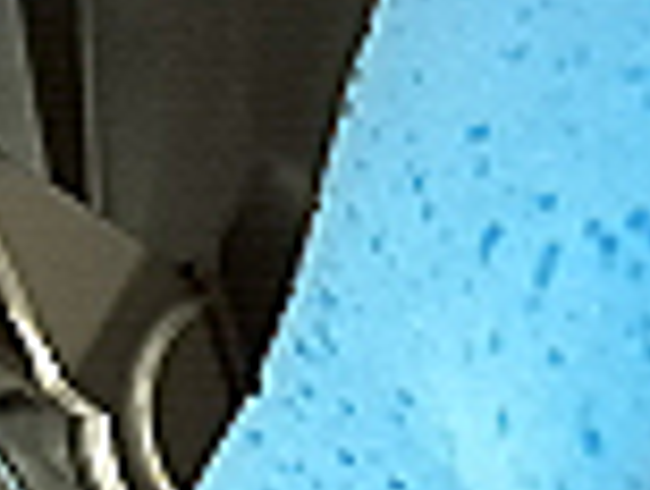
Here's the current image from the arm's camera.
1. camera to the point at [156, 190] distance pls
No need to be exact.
Around 19 in.
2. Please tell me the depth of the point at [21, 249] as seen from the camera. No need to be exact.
Around 13 in.
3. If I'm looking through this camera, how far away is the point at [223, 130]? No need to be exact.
Around 17 in.
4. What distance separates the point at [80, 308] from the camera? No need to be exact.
Around 13 in.
